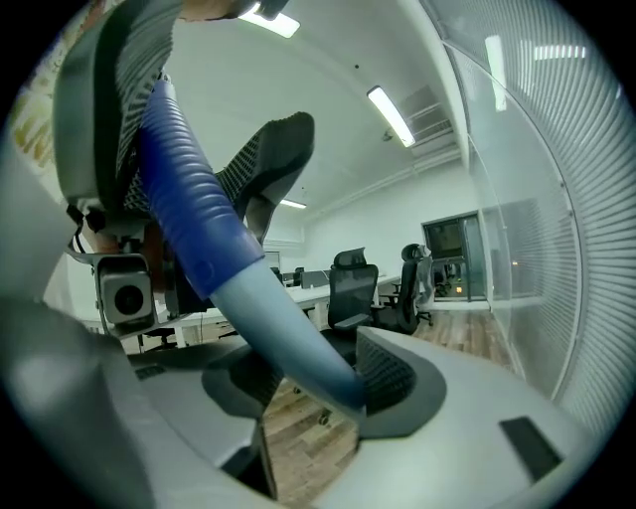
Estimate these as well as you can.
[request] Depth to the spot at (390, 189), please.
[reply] ~3.65 m
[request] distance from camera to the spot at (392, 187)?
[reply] ~3.60 m
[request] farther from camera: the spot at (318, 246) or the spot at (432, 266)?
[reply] the spot at (318, 246)
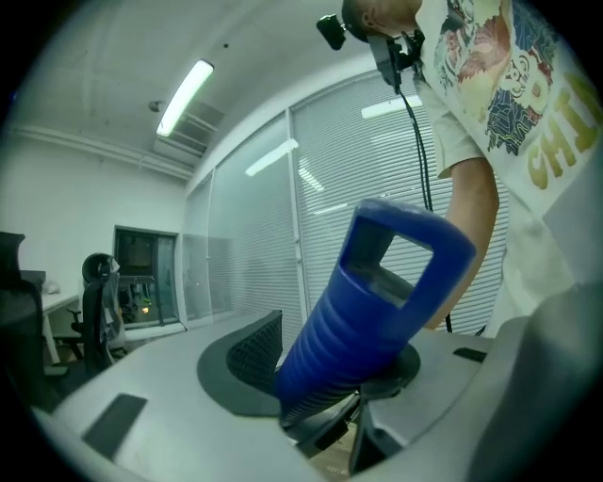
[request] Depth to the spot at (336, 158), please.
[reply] ~0.84 m
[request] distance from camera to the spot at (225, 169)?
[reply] ~1.58 m
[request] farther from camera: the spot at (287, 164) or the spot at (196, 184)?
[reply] the spot at (196, 184)
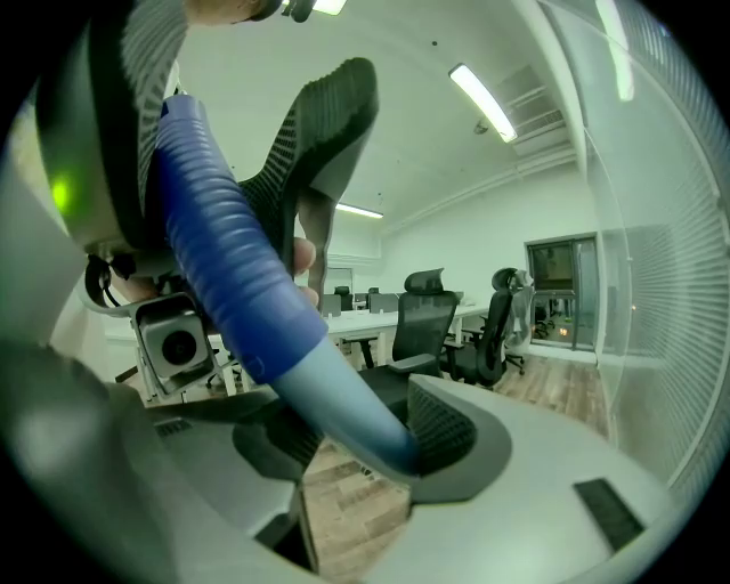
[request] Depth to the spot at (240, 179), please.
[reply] ~3.17 m
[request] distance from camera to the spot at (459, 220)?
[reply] ~3.55 m
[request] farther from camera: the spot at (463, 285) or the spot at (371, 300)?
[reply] the spot at (463, 285)
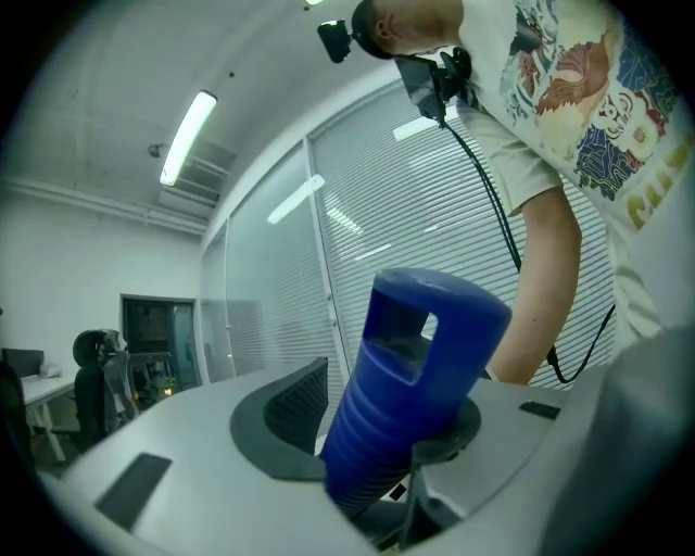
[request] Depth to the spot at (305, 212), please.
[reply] ~0.97 m
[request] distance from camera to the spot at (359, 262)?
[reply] ~0.76 m
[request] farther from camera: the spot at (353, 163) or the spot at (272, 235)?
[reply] the spot at (272, 235)
